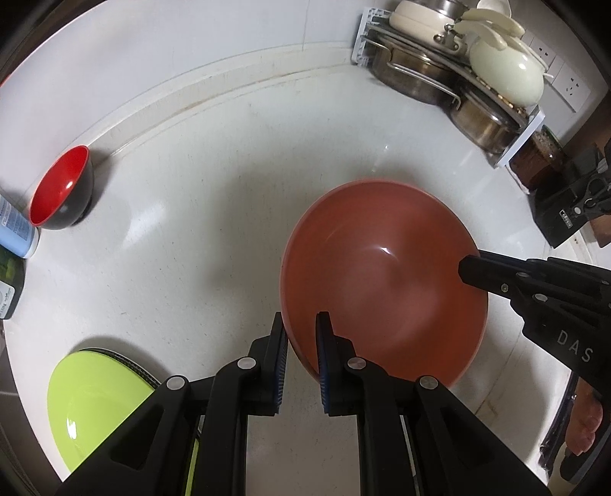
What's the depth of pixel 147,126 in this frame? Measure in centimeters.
about 25.9 centimeters
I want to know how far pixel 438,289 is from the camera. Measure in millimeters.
about 144 millimeters
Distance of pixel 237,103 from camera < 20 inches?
yes
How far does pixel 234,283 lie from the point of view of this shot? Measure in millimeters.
about 198 millimeters
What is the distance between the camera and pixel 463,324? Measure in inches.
about 4.9 inches
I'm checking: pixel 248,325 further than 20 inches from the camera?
no
